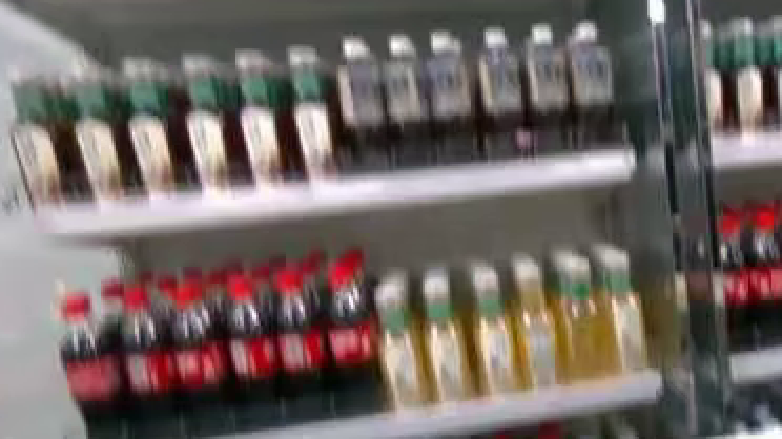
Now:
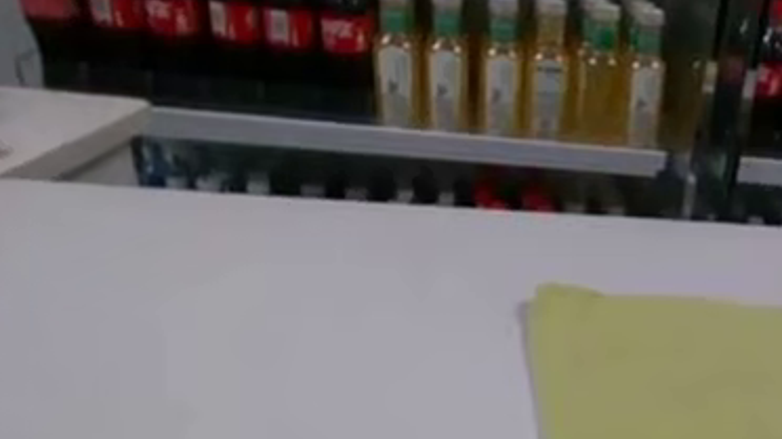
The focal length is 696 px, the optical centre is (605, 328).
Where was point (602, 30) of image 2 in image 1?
[576, 282]
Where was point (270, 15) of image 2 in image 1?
[284, 343]
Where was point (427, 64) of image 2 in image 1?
[428, 350]
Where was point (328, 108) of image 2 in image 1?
[345, 409]
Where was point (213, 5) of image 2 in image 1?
[234, 346]
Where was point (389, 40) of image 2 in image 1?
[391, 338]
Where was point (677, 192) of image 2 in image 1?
[680, 403]
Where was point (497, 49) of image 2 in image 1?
[487, 321]
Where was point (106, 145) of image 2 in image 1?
out of view
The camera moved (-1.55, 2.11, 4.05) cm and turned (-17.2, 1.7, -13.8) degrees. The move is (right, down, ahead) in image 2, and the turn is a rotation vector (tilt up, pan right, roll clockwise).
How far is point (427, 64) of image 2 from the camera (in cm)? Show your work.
Match in image 1: (428, 350)
Lens distortion: small
Without the rotation = (428, 350) rotated by (17.2, -1.7, 13.8) degrees = (423, 89)
Shift in y = 89 - 64 = 25 px
Pixels from centre = 89 - 328 = -239 px
Depth = (focal length × move down - pixels from centre × move ahead) / shift = (696 × 2.11 - (-239) × 4.05) / 25 = (1468.56 - (-967.95)) / 25 = 2436.51 / 25 = 97.5 cm
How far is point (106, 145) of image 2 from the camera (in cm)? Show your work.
Match in image 1: out of view, so can't triangulate
Depth by eye ≈ 64.0 cm
